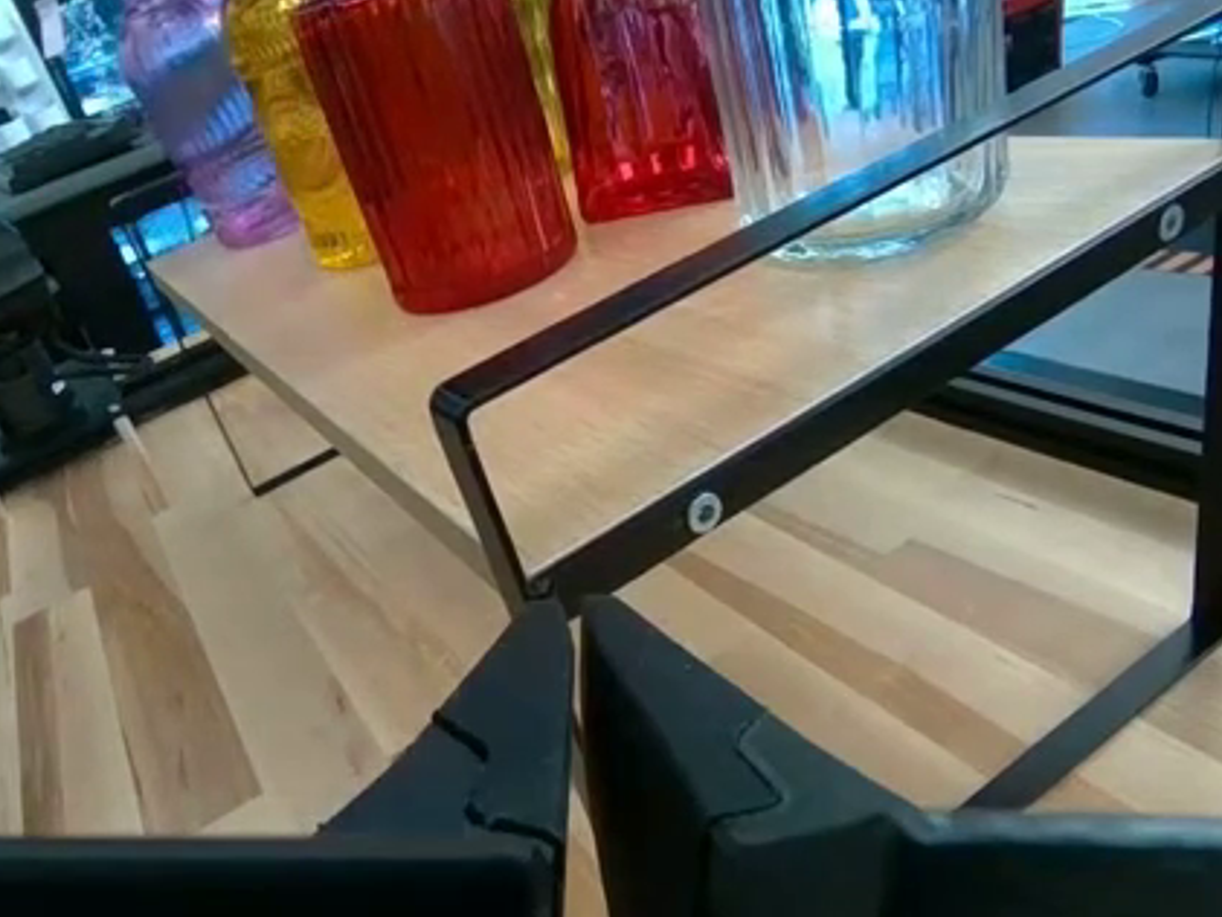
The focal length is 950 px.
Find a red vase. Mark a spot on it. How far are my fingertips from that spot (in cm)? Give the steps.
Where the fingertips would meet: pixel (572, 640), depth ≈ 10.9 cm
Red vase: pixel (407, 24), depth ≈ 24.4 cm
Ahead = object depth − fingertip depth = 24.4 − 10.9 = 13.5 cm
Right of the fingertips ≈ -3.0 cm
Down from the fingertips ≈ -13.7 cm
Straight-line distance = √(ahead² + right² + down²) = √(13.5² + (-3.0)² + (-13.7)²) = 19.5 cm
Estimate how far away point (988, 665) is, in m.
0.29
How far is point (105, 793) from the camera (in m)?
0.37
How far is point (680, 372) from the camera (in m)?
0.20
